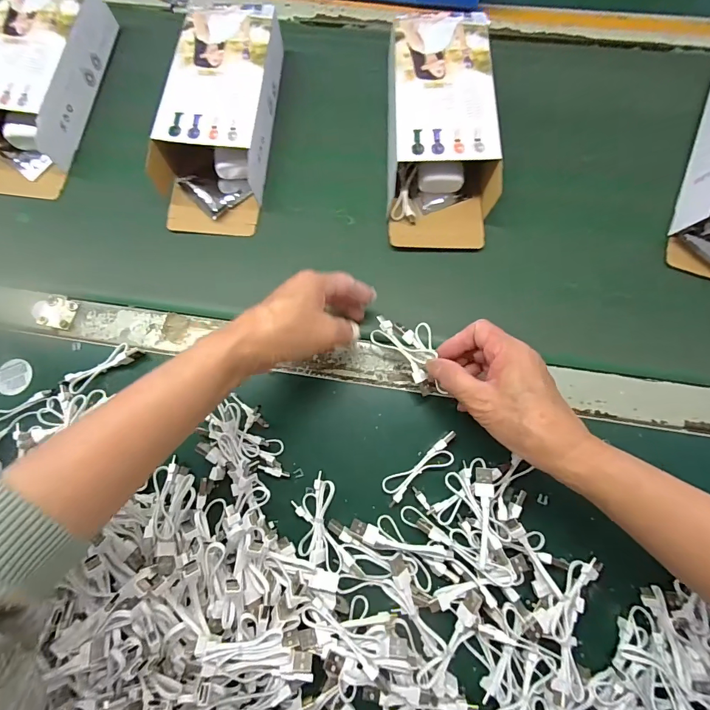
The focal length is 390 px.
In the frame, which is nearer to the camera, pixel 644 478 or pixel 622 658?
pixel 644 478

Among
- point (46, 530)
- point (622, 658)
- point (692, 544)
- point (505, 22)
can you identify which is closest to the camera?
point (46, 530)

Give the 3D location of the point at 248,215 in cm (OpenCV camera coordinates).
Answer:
(-11.4, -14.8, 41.2)

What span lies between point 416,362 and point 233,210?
0.253 metres

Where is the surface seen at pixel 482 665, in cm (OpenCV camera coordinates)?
(9.5, 23.5, 30.4)

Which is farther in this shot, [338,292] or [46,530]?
[338,292]

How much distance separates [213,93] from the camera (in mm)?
395

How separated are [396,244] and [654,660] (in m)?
0.391

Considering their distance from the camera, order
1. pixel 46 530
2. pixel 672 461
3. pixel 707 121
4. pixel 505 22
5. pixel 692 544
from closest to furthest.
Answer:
pixel 46 530, pixel 692 544, pixel 672 461, pixel 707 121, pixel 505 22

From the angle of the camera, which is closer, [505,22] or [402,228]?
[402,228]

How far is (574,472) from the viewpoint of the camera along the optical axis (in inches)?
10.10

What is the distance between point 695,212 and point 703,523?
30.9 cm

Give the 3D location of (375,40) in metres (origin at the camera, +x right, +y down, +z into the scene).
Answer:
(0.022, -0.370, 0.463)

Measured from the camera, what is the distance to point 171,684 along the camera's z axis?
0.264 m

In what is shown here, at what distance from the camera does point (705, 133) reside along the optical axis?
0.426 metres

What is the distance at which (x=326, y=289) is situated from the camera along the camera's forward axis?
0.309 meters

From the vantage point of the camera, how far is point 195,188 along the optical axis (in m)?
0.416

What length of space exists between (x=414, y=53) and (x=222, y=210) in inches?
10.11

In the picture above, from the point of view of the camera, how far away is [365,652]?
0.284m

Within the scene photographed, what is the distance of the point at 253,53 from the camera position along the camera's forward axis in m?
0.408

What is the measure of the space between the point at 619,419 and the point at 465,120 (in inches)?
12.25

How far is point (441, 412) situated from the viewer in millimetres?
359

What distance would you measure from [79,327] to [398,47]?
1.425ft
